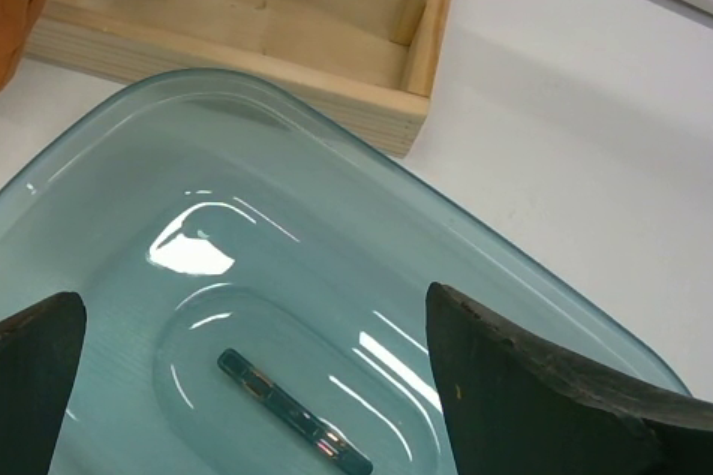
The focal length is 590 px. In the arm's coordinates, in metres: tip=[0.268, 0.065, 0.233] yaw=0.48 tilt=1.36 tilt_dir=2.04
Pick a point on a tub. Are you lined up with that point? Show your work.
Tub: at (90, 236)
Where the gripper would land if lowered straight down: (239, 433)
Error right in the image ≈ -0.091 m
Error up in the image ≈ 0.106 m
Image right, in the arm's axes = (cos(yaw), sin(yaw)) = (cos(0.48), sin(0.48)) = (0.887, 0.462)
Image up, in the arm's axes = (-sin(yaw), cos(yaw)) = (-0.462, 0.887)
Move = error right · image right + error up · image up = -0.091 · (0.887, 0.462) + 0.106 · (-0.462, 0.887) = (-0.130, 0.052) m
Target = tip + move = (0.268, 0.065) + (-0.130, 0.052) = (0.138, 0.117) m
Distance to move = √((-0.130)² + 0.052²) = 0.140 m
Lined up (within 0.02 m)? 0.140 ≥ 0.02, so no
